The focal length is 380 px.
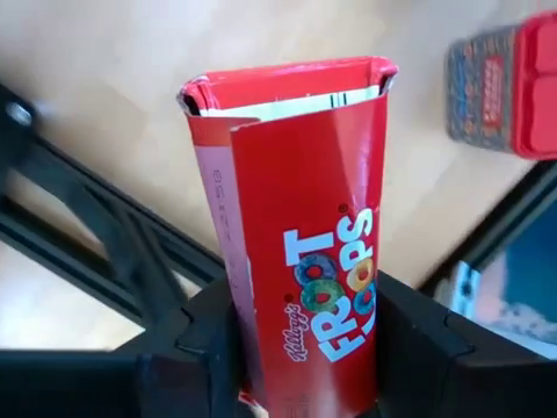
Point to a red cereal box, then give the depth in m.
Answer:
[304, 232], 0.066 m

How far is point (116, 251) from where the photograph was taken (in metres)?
0.22

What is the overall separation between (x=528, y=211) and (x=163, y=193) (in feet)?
0.87

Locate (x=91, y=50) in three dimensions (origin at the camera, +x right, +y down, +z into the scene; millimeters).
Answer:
(-123, -104, 241)

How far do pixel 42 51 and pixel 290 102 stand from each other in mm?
253

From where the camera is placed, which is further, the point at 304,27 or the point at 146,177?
the point at 146,177

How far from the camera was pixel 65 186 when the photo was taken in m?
0.24

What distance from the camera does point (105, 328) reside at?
0.985 feet

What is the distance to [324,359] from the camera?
0.242 ft

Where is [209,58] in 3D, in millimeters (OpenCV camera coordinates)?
(-45, -98, 244)

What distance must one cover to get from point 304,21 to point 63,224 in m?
0.22

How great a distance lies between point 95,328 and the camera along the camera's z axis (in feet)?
0.98

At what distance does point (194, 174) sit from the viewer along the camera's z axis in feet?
0.87

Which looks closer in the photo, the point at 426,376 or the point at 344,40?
the point at 426,376

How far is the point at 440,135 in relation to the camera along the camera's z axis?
0.26 m

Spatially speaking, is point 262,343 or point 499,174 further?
point 499,174

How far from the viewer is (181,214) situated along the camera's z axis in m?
0.27

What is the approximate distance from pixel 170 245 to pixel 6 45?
0.554ft
